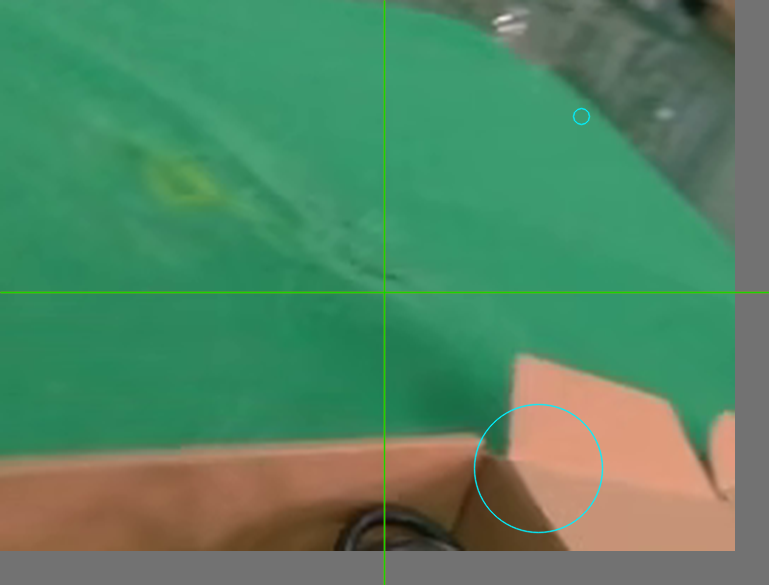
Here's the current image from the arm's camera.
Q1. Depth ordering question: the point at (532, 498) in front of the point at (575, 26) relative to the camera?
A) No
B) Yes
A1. B

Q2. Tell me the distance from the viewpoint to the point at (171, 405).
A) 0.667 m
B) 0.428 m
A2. B

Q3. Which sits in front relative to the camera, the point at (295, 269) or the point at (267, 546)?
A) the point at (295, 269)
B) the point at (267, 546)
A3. B

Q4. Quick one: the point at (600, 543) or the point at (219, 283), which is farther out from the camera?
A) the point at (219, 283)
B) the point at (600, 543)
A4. A

